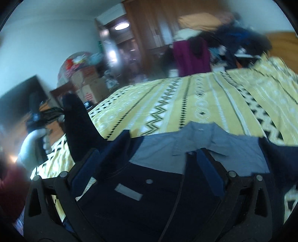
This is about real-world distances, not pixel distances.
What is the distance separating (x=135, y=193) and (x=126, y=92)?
36.49 inches

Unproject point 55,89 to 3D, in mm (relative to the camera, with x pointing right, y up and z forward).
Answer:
(-1349, 433, 1256)

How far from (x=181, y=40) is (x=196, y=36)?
202 mm

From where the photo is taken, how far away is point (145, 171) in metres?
0.29

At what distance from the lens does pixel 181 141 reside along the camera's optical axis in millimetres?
346

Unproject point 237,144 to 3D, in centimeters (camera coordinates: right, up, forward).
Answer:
(27.3, -8.0, 26.0)

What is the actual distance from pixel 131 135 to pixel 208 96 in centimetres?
45.7

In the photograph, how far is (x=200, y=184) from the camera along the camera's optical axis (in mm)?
206

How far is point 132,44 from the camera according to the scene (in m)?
2.23

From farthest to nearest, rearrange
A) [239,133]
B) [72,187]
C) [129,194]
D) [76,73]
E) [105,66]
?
[105,66]
[76,73]
[239,133]
[129,194]
[72,187]

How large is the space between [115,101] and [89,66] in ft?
3.82

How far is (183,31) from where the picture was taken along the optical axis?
42.62 inches

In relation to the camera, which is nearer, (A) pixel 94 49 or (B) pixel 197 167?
(B) pixel 197 167

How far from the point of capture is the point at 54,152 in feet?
1.57

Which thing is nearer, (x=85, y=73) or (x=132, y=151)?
(x=132, y=151)

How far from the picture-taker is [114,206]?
208 millimetres

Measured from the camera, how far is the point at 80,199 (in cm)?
22.8
